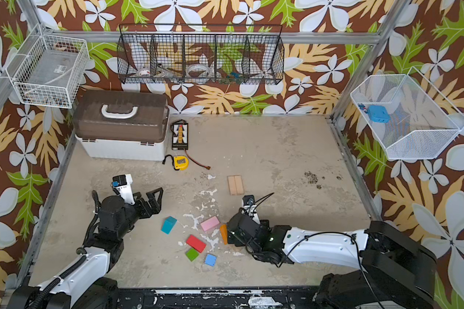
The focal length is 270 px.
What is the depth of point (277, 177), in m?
1.031
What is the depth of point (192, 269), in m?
0.824
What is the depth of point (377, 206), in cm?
99.4
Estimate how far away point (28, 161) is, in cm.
89.6
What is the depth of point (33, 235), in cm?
93.0
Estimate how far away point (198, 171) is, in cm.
104.9
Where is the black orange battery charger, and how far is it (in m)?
(179, 131), 1.151 m
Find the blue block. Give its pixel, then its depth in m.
(211, 260), 0.831 m
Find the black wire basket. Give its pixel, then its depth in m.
(184, 54), 0.986 m
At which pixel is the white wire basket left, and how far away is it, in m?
(48, 70), 0.869 m
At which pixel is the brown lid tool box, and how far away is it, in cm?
(108, 124), 91.6 cm
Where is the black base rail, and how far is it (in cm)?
(127, 304), 75.2 cm
